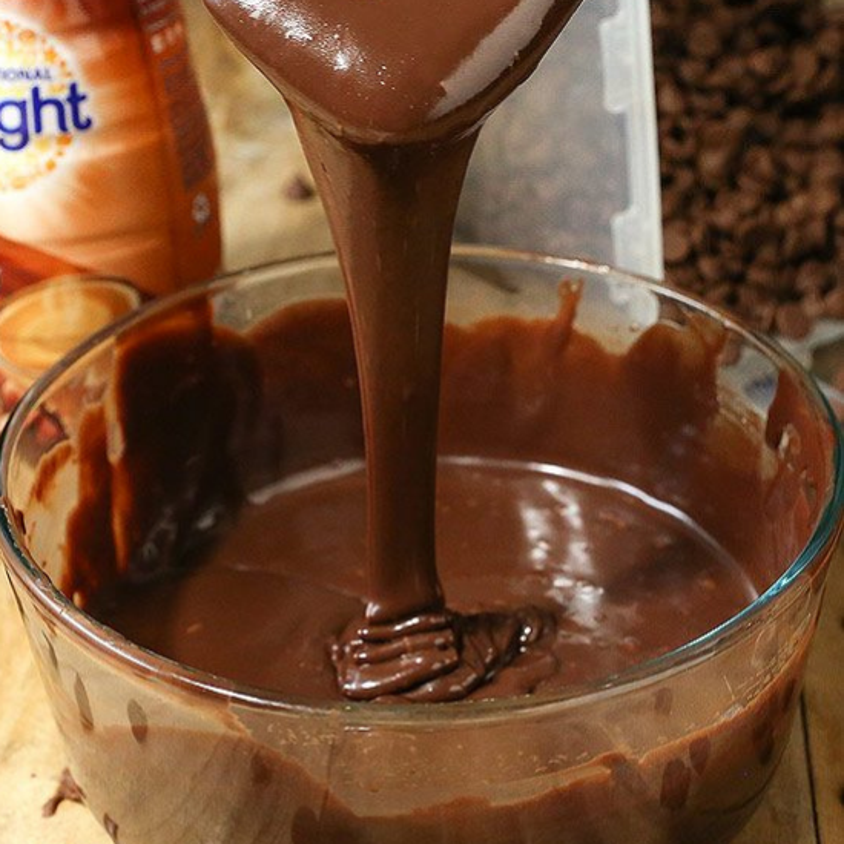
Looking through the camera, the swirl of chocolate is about 53 centimetres away.
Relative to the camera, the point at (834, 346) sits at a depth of 70 centimetres.
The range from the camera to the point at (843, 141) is 70 centimetres.
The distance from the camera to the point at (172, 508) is 62 centimetres.
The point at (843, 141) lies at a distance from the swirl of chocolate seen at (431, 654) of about 25 centimetres.
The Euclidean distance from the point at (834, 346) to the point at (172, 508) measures 22 centimetres.
